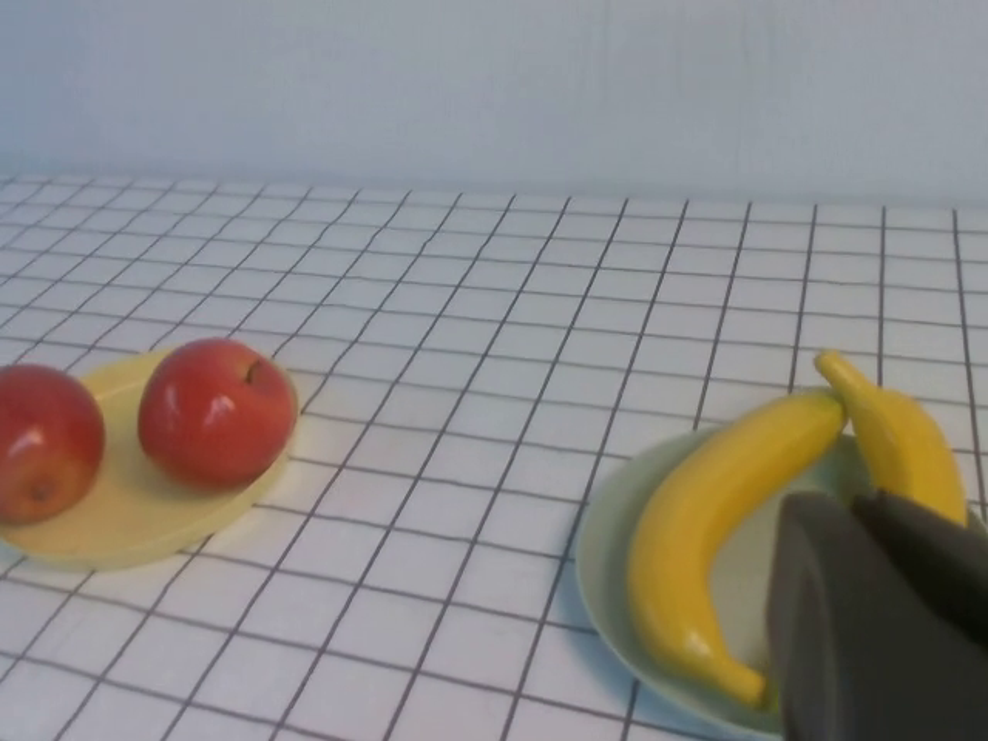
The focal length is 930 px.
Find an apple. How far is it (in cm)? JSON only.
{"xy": [218, 412], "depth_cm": 49.0}
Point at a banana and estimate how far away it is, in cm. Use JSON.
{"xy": [903, 446], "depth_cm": 44.0}
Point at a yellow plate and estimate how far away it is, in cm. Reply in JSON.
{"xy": [139, 516], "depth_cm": 54.2}
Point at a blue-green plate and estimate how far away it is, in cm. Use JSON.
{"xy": [738, 579], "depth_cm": 44.1}
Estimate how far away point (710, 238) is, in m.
0.692
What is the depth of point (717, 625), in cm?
38.6
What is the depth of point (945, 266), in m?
0.622
